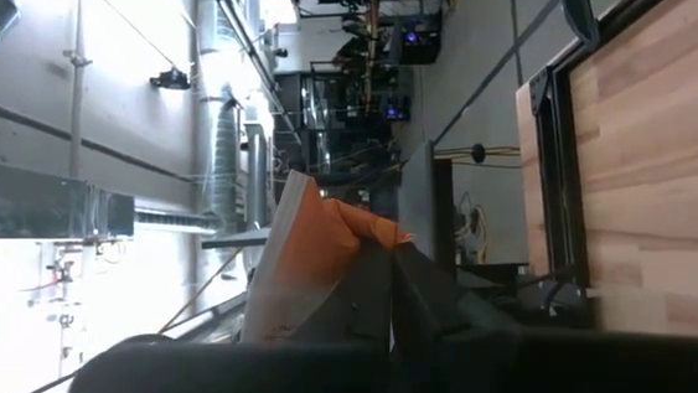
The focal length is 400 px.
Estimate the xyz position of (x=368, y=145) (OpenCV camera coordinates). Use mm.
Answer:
(283, -729, 5758)

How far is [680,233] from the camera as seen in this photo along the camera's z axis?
39.0 centimetres

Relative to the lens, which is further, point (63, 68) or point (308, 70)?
point (308, 70)

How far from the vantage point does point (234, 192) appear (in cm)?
399.5

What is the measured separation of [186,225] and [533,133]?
329.2 centimetres

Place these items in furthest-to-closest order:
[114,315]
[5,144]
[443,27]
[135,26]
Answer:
1. [443,27]
2. [135,26]
3. [114,315]
4. [5,144]

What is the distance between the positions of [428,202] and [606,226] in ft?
1.451

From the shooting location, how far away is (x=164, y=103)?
10.513 feet

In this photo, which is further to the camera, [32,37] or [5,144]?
[32,37]

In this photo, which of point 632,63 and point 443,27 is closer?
point 632,63

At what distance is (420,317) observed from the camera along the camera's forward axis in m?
0.071

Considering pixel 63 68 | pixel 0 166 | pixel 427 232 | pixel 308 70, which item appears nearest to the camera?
pixel 427 232

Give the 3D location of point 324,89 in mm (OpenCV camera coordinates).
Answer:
(-333, -1426, 5349)

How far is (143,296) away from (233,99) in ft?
6.632

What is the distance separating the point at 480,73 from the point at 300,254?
371.0 centimetres

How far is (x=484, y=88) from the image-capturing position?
3.365 m

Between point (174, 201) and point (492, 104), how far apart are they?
2738 mm

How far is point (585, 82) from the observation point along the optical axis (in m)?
0.535

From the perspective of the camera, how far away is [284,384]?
0.116 ft

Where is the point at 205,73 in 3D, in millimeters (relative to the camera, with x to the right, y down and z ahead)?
(-1375, -1174, 3801)

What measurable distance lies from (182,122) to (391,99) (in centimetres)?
312.5

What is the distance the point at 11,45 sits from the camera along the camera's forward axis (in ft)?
6.109

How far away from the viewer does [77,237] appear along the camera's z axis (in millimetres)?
1946
